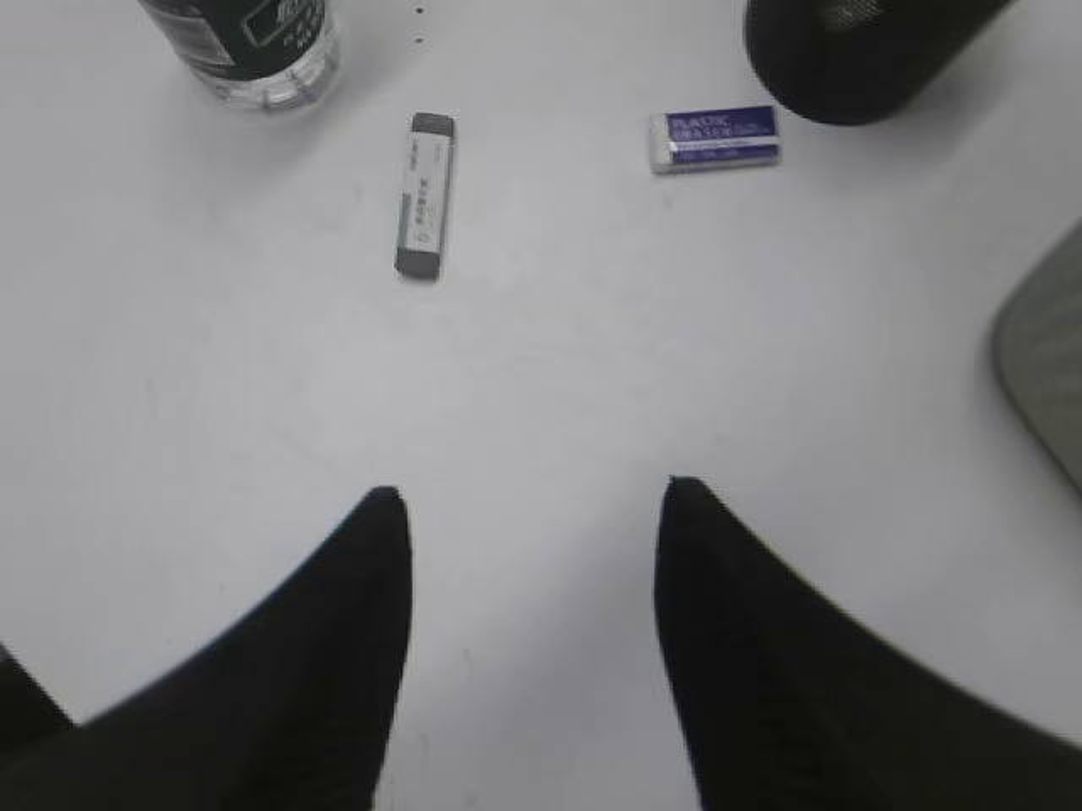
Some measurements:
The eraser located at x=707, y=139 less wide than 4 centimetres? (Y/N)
Y

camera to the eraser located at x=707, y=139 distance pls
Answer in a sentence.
The distance between the lens and the eraser located at x=707, y=139 is 31 centimetres.

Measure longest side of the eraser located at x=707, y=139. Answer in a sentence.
Physically, the eraser located at x=707, y=139 is about 5 centimetres in length.

